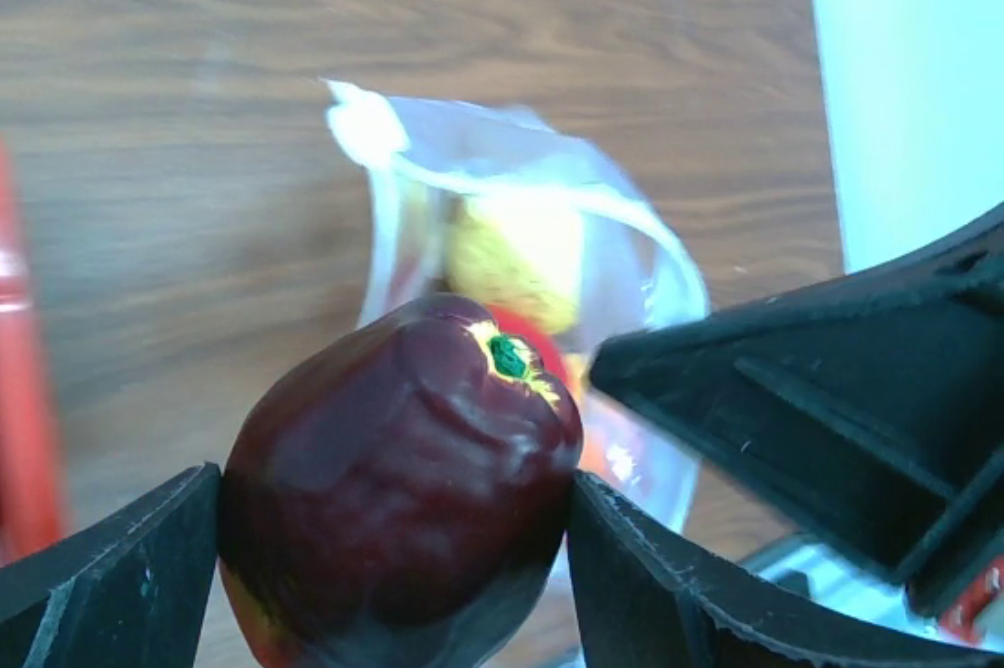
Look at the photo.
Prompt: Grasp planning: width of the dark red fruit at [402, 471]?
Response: 7.7 cm

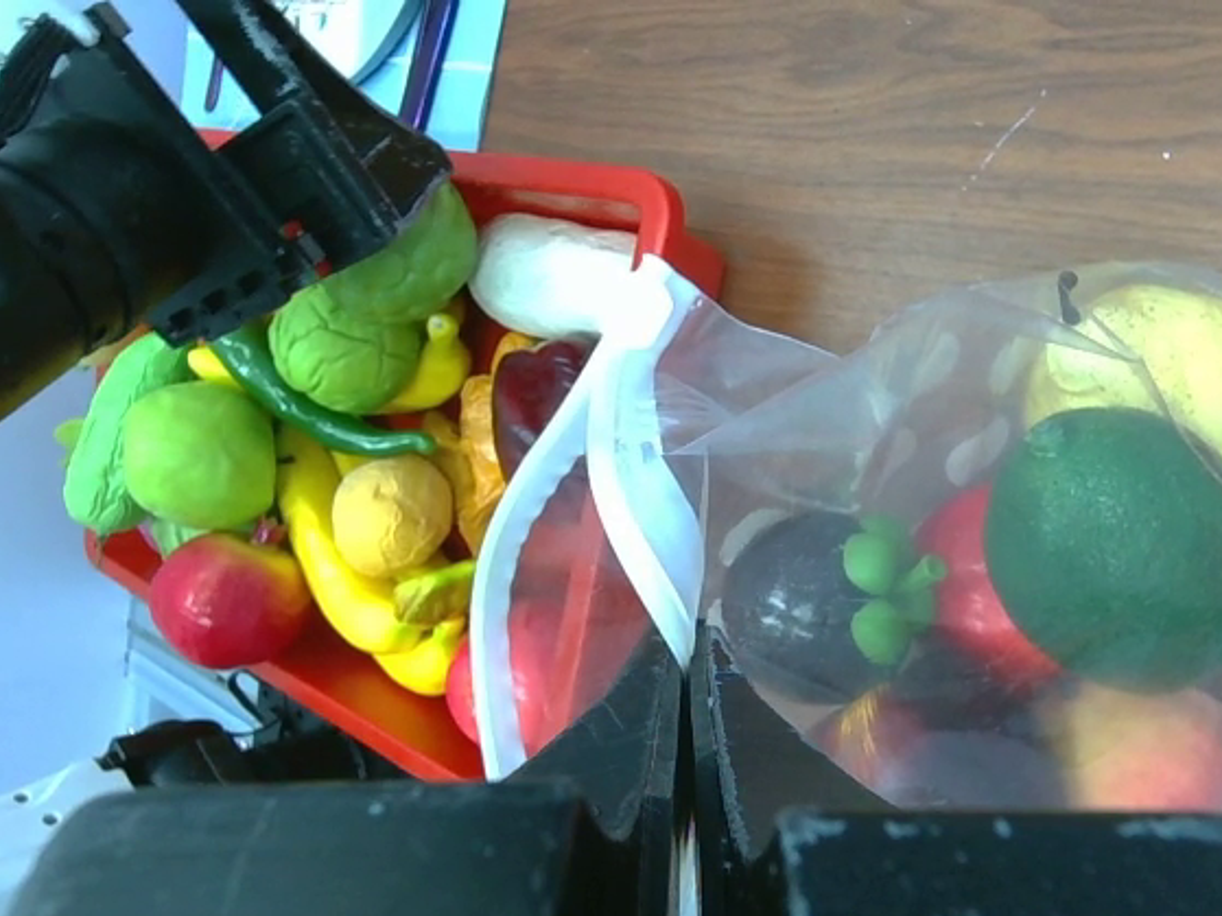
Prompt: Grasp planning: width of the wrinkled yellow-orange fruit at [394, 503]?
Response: 6.1 cm

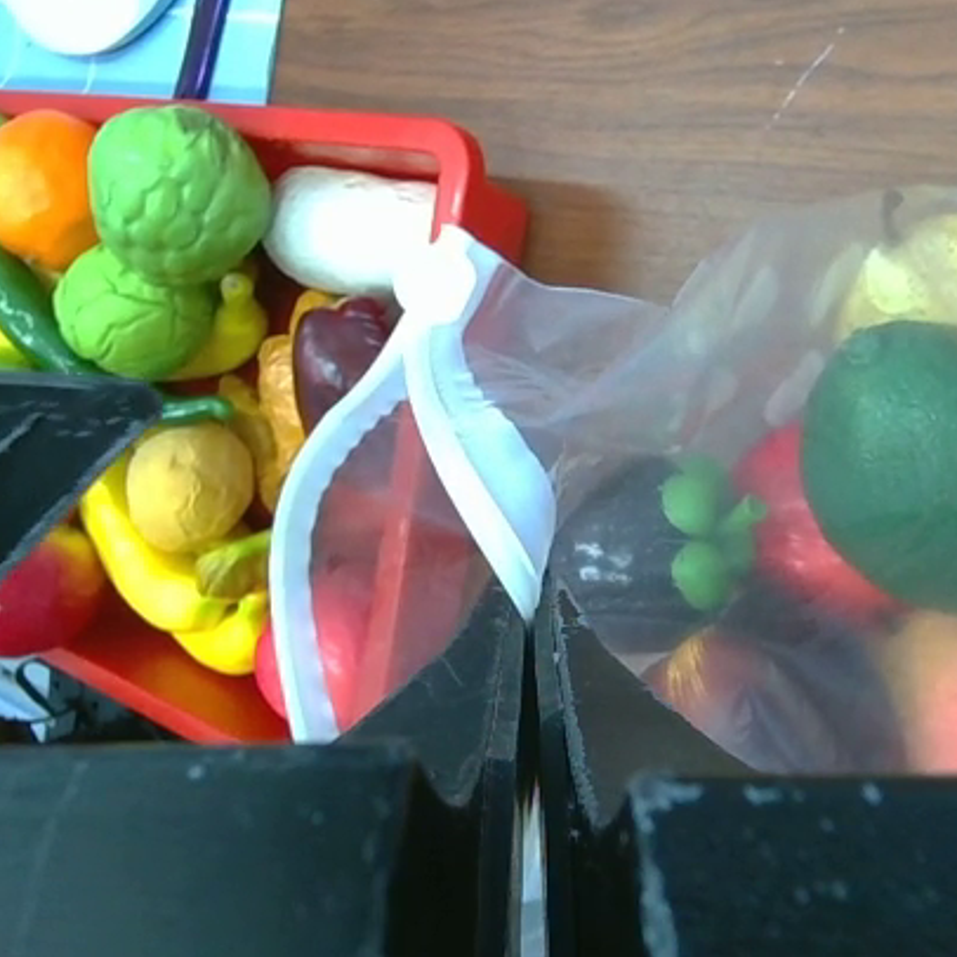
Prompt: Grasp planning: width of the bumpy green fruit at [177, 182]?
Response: 7.0 cm

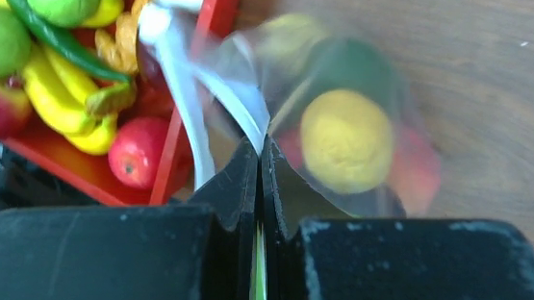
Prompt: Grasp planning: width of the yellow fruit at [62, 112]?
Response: 4.0 cm

